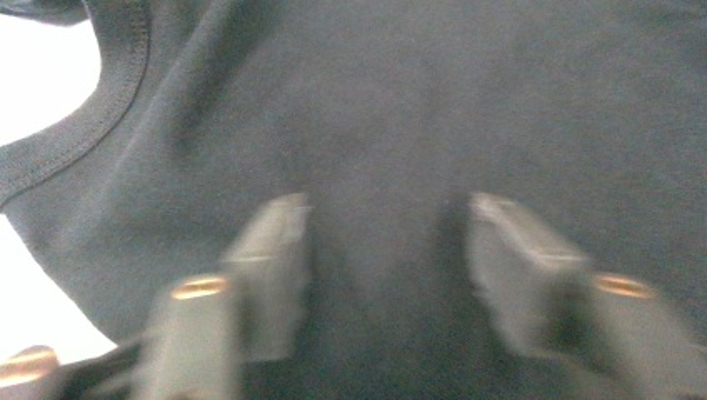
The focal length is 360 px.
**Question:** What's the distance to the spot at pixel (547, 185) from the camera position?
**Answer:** ~5.7 inches

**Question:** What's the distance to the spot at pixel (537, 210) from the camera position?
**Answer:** ~5.5 inches

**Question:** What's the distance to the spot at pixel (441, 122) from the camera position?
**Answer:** ~6.2 inches

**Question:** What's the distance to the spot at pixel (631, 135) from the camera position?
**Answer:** ~6.3 inches

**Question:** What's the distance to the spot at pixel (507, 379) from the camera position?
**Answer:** ~4.5 inches

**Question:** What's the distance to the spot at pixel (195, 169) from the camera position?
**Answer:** ~5.7 inches

